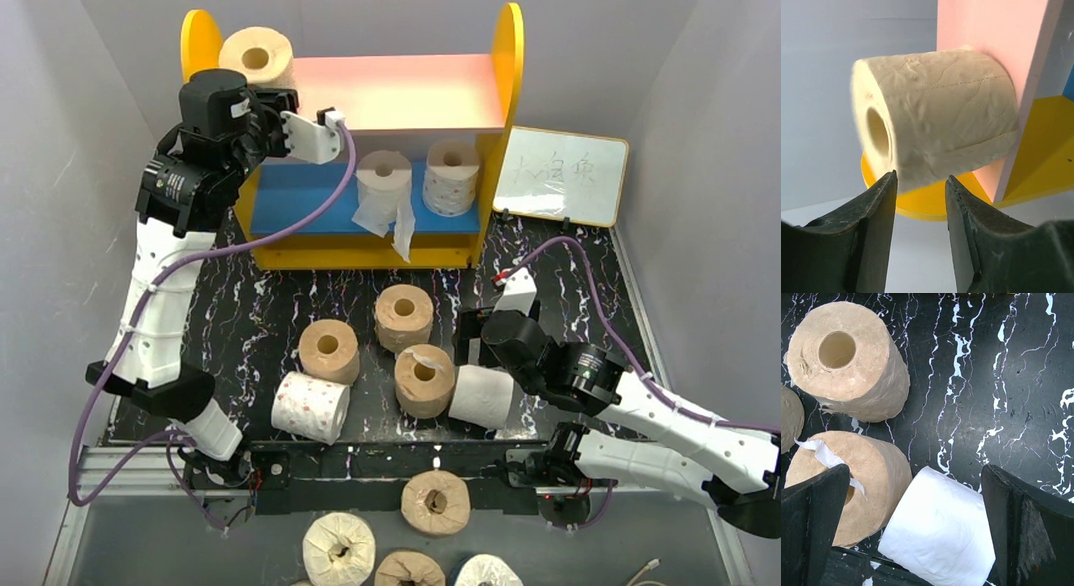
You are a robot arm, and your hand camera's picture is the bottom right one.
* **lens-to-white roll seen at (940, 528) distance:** 8.5 inches
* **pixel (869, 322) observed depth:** 9.6 inches
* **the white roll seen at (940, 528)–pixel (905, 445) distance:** 5.6 inches
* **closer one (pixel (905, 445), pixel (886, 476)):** Pixel (886, 476)
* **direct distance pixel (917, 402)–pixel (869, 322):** 4.9 inches
